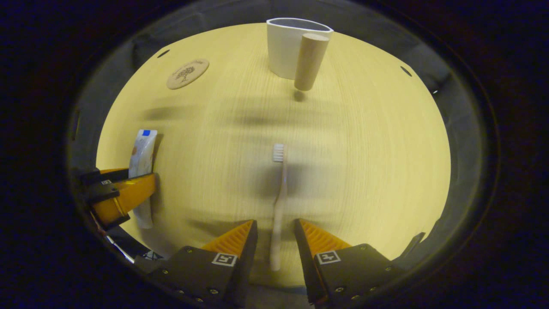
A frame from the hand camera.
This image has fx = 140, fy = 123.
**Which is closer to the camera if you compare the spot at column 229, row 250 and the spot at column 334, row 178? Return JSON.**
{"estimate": "spot at column 229, row 250"}

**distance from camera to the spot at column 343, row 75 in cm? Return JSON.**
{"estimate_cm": 17.1}

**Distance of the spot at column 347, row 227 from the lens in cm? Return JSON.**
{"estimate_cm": 13.8}

